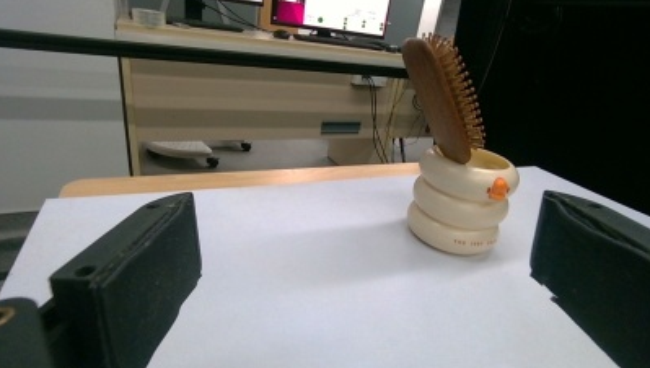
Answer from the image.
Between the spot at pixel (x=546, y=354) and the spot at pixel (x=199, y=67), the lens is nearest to the spot at pixel (x=546, y=354).
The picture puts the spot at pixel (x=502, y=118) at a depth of 155.9 cm.
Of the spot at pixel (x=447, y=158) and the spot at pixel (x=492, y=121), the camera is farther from the spot at pixel (x=492, y=121).
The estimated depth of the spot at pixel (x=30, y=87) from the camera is 112.9 cm.
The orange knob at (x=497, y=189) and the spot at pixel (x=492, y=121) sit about 137.0 cm from each other.
